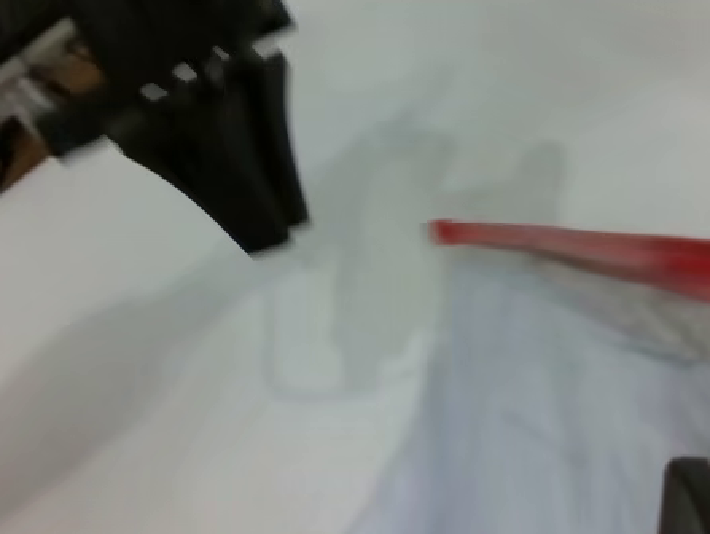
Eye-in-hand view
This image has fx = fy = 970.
1. Report the depth value at pixel (559,190). (Unit: centimeters) No need to be exact. Number only.
46
2. Report the depth value at pixel (174,294). (Unit: centimeters) No need to be exact. Number only.
56
3. Report the depth value at pixel (626,99). (Unit: centimeters) No need to be exact. Number only.
47
4. Report the depth value at pixel (308,365). (Unit: centimeters) No need to be exact. Number only.
47
5. Report the depth value at pixel (518,59). (Unit: centimeters) No need to be exact. Number only.
54
6. Report the depth value at pixel (392,198). (Unit: centimeters) No need to be exact. Number only.
52
7. what's the real distance pixel (392,198) to pixel (308,365)
(Unit: centimeters) No need to be exact. Number only.
11
8. Depth reading at pixel (357,115) in centimeters? No need to be exact. Number only.
58
